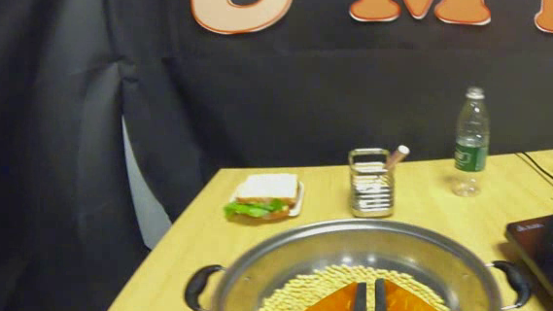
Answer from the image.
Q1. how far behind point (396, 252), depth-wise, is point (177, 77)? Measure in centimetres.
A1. 50.3 cm

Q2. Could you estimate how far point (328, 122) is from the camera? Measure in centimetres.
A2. 81.4 cm

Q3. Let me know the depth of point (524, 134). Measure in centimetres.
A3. 68.2 cm

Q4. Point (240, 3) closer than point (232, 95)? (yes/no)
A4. yes

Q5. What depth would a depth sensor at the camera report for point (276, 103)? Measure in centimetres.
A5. 82.3 cm

